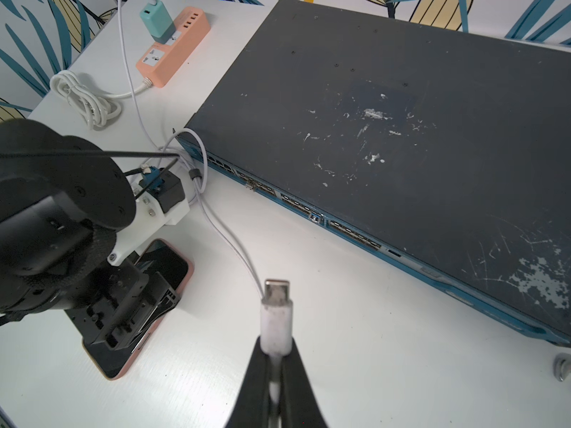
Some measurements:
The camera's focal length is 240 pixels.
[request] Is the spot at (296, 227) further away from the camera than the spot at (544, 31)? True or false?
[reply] False
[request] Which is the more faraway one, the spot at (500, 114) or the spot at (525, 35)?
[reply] The spot at (525, 35), by depth.
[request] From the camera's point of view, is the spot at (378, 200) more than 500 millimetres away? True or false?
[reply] False
